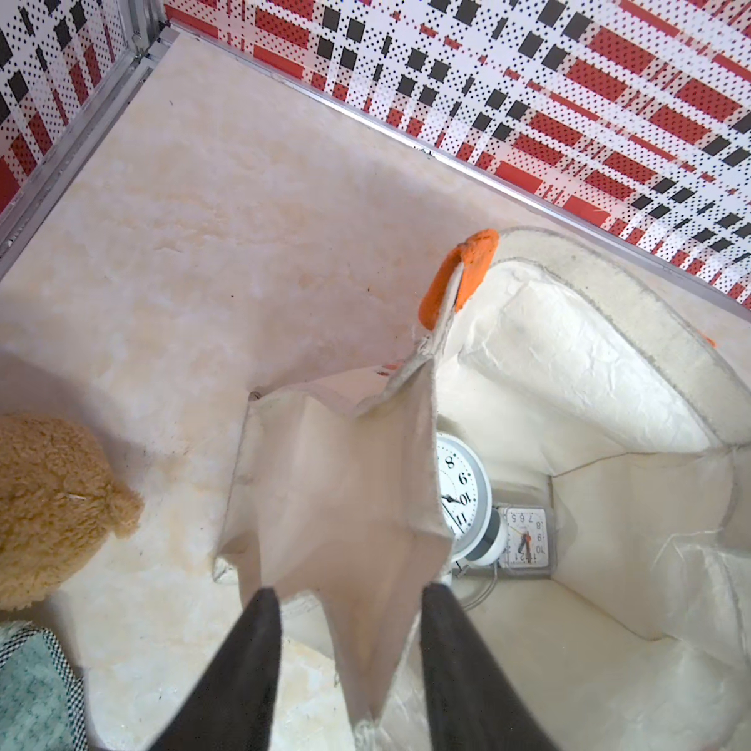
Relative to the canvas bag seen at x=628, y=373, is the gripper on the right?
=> No.
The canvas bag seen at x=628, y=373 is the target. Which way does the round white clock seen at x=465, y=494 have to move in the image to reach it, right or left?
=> Right.
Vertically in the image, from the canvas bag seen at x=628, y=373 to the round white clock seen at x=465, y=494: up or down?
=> Down.
